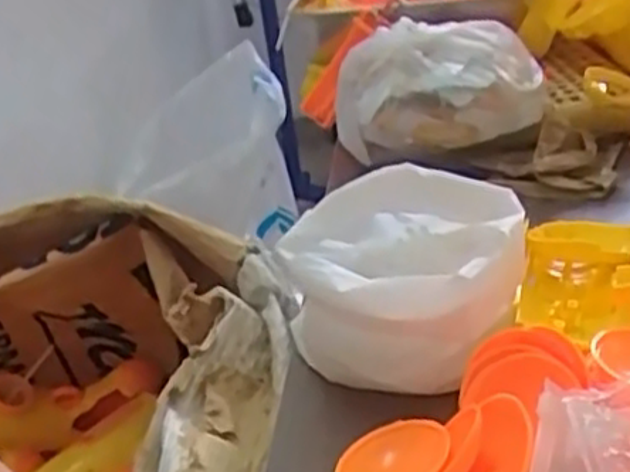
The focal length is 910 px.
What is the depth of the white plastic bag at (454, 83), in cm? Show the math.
Edge pixels: (336, 111), (543, 71)
True span ≈ 17.1 cm
Span in pixels = √((543 - 336)² + (111 - 71)²) = 211 px
Distance = focal length · true span / span in pixels = 910 · 17.1 / 211 = 73.7 cm
